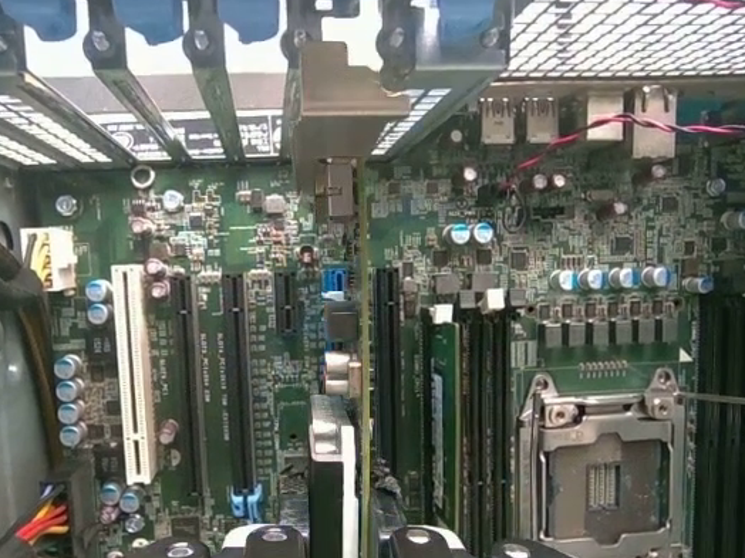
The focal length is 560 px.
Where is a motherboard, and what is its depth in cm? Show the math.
Pixel: (532, 298)
Edge pixels: (52, 313), (697, 362)
Apparent size = √((697 − 52)² + (362 − 313)²) = 647 px
True size ≈ 27.3 cm
Depth = focal length × true size ÷ apparent size = 560 × 27.3 ÷ 647 = 23.6 cm
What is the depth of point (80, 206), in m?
0.219
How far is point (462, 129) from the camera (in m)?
0.219
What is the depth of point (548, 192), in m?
0.227
